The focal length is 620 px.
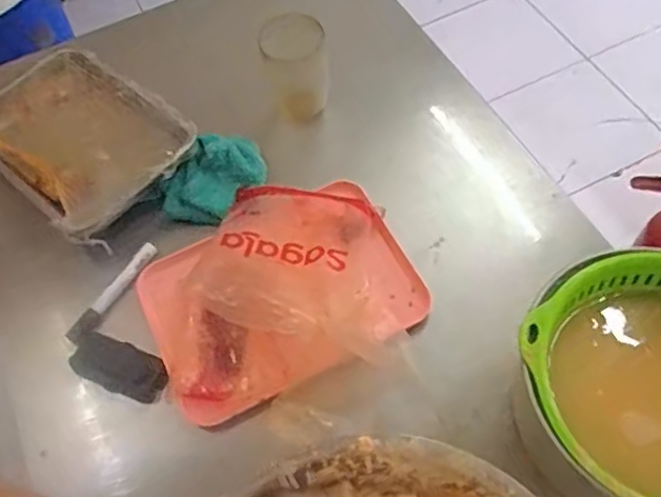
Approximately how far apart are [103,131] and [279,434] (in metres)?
0.478

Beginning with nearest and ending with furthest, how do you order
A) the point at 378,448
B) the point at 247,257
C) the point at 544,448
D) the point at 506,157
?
1. the point at 378,448
2. the point at 544,448
3. the point at 247,257
4. the point at 506,157

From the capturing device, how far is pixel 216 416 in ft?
2.181

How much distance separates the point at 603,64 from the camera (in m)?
2.215

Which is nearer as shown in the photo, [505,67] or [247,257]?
[247,257]

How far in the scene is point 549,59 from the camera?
215.2cm

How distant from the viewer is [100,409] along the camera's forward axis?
680mm

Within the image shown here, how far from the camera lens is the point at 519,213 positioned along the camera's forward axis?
29.49 inches

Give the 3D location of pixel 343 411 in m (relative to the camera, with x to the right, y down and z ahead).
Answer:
(0.014, 0.177, 0.672)

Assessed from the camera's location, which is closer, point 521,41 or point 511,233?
point 511,233

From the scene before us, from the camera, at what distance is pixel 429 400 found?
2.218ft

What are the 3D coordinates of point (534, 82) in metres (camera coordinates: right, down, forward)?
(0.702, -0.571, 2.125)

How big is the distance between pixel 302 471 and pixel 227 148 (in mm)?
433

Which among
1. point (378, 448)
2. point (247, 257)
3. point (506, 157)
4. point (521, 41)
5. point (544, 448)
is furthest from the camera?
point (521, 41)

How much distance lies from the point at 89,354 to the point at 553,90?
1.859m

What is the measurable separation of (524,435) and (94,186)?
0.594 m

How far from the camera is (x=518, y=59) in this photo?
217.9cm

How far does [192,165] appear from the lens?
79.5 cm

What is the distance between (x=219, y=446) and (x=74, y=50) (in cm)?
60.6

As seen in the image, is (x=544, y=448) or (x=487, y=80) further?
(x=487, y=80)

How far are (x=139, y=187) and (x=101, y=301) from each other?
14.5 centimetres

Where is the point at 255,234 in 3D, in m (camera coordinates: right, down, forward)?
(-0.086, -0.016, 0.706)

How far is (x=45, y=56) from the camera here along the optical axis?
2.952 ft
